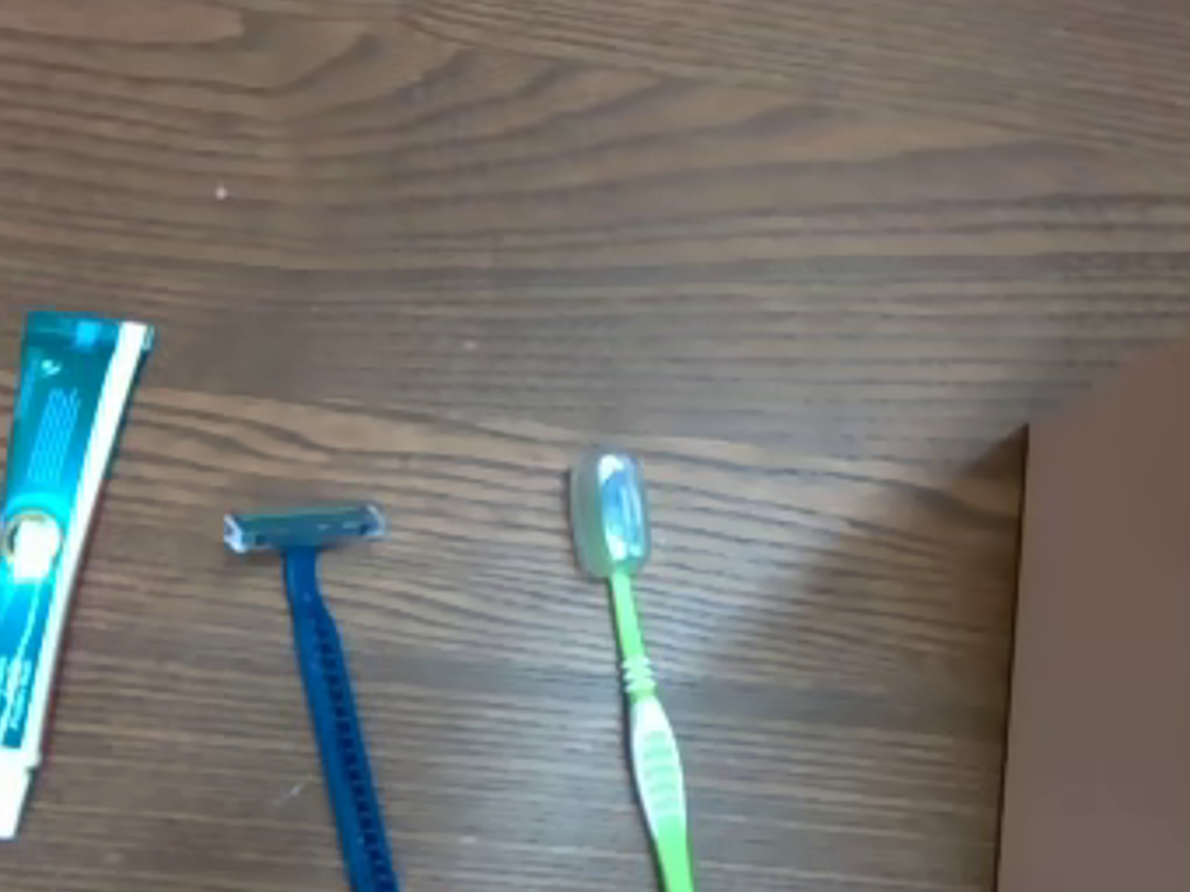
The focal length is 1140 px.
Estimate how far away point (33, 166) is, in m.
0.327
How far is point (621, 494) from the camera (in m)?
0.315
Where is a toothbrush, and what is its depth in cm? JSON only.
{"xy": [603, 480], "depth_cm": 31.5}
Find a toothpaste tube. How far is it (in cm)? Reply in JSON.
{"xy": [82, 348], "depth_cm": 31.4}
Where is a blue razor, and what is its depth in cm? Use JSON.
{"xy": [292, 533], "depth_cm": 30.9}
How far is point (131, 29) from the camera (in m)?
0.338
